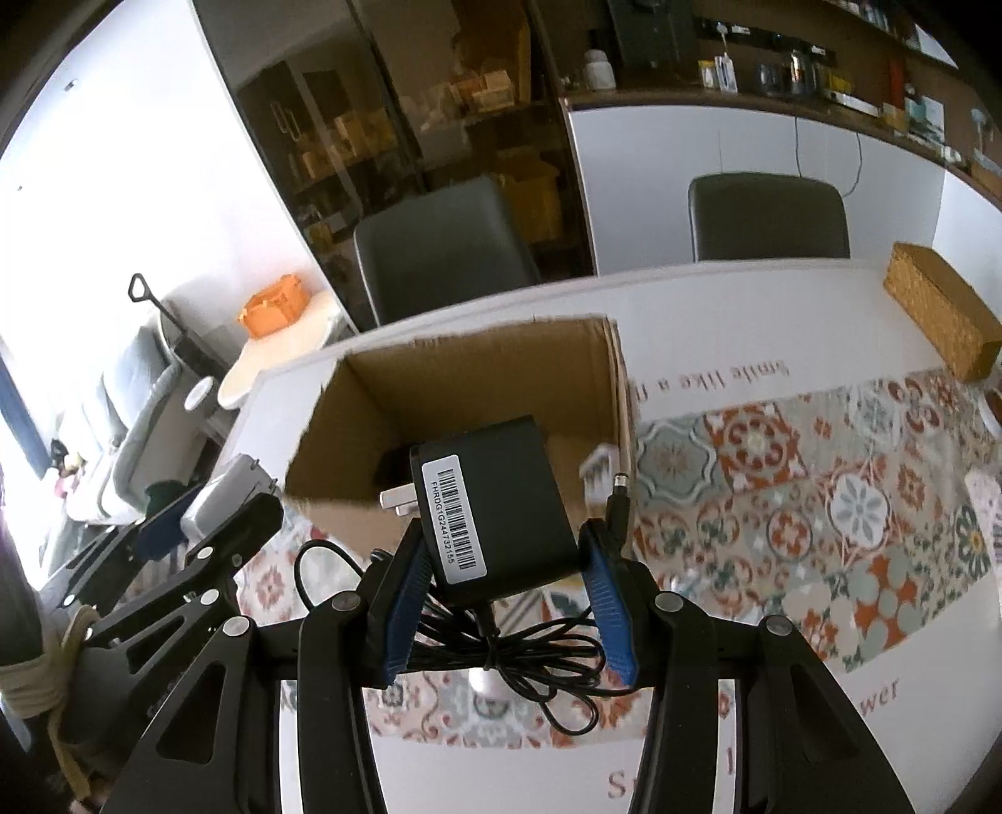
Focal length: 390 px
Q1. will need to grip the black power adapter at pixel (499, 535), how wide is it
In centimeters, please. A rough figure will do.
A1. 4

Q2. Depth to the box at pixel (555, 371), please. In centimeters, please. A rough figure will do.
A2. 31

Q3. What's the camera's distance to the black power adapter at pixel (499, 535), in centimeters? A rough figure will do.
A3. 10

